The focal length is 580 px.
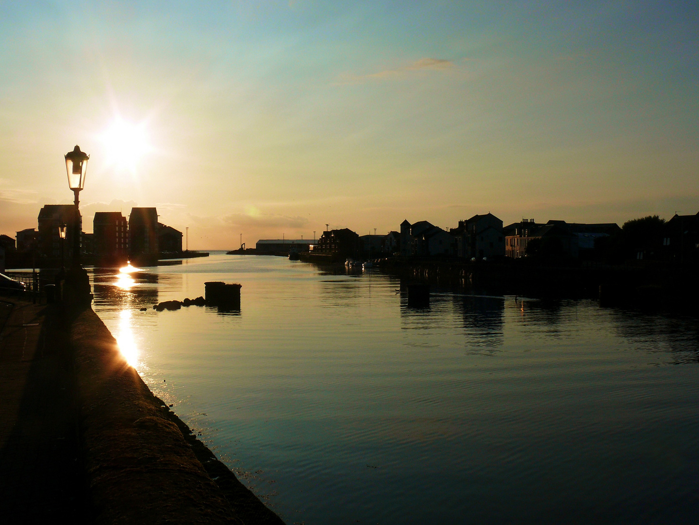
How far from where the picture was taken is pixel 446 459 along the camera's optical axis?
10411mm

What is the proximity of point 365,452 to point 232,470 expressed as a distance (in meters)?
2.51

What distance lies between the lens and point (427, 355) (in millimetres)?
22154

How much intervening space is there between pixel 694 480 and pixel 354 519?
5.89 meters

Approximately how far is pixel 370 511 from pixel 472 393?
792 centimetres

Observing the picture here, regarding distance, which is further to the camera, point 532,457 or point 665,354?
point 665,354

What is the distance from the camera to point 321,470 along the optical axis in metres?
9.78

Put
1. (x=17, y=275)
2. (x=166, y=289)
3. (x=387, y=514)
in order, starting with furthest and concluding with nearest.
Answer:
(x=17, y=275), (x=166, y=289), (x=387, y=514)

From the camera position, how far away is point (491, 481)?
9462mm

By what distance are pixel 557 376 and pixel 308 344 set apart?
10.6m

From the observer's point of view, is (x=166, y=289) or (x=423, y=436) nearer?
(x=423, y=436)

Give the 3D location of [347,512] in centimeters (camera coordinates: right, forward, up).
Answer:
(-3, 826, -354)

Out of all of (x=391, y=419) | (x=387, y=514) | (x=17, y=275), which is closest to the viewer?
(x=387, y=514)

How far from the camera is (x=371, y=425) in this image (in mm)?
12442

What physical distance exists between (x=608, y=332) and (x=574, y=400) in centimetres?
1710

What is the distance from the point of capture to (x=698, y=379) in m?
17.7

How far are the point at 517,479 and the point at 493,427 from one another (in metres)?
2.78

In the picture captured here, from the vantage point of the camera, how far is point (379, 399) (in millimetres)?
14721

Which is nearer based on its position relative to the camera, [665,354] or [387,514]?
[387,514]

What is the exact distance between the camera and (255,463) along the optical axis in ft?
32.6

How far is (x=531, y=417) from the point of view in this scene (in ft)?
43.1

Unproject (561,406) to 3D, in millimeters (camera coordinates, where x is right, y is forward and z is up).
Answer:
(5176, 14172, -3507)

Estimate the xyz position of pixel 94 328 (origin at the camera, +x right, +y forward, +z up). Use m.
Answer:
(-5.94, 13.58, -1.55)
